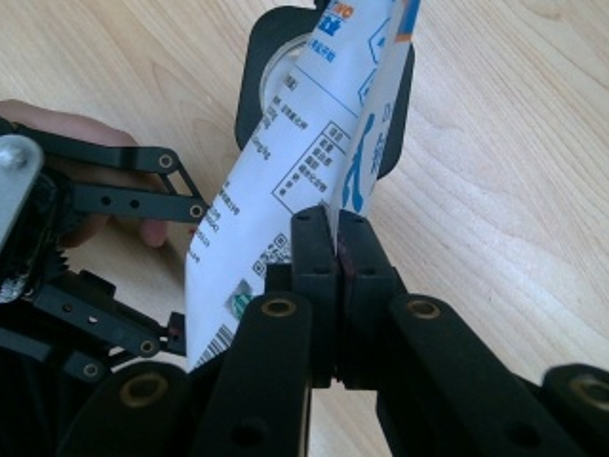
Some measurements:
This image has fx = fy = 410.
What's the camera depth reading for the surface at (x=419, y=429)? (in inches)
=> 2.6
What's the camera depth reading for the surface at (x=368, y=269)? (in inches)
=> 3.2
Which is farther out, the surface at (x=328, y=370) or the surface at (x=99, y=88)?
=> surface at (x=99, y=88)
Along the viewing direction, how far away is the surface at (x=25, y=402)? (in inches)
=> 10.6
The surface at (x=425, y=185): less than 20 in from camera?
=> yes
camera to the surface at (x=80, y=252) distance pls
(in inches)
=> 10.0
